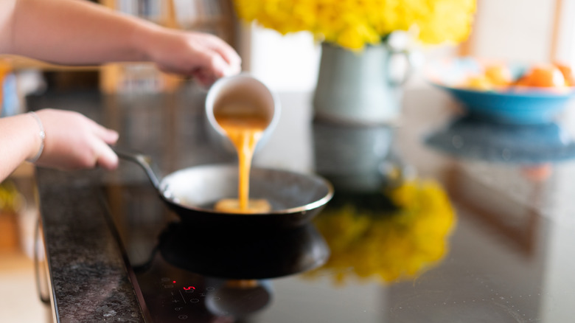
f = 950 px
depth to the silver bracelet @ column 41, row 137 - 1.14 m
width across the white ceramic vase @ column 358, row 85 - 0.17 m
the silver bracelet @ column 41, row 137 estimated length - 0.06 m
